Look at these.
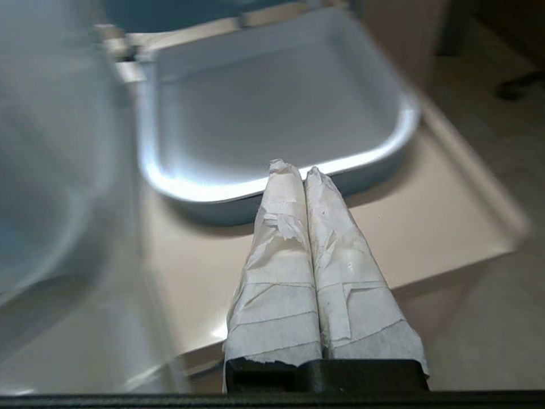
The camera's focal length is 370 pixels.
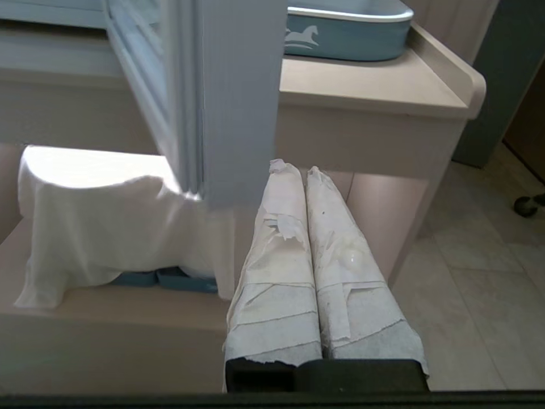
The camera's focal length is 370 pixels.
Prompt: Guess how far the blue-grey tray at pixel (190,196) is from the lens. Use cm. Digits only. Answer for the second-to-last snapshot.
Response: 41.0

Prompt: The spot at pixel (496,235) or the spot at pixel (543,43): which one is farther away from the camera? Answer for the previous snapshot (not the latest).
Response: spot at pixel (543,43)

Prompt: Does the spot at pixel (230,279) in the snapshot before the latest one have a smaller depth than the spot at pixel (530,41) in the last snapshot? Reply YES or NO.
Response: YES

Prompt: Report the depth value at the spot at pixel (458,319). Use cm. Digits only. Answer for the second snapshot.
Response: 127.0

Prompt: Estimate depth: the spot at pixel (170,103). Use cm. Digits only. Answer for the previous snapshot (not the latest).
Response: 58.7

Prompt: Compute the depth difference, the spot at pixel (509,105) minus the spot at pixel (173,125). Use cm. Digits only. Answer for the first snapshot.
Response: 114.9

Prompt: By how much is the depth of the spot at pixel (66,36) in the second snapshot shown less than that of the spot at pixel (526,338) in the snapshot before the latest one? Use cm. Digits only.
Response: 68.1

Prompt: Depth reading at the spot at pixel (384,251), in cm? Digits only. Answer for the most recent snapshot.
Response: 63.4

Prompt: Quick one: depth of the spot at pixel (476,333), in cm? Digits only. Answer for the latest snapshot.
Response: 123.5

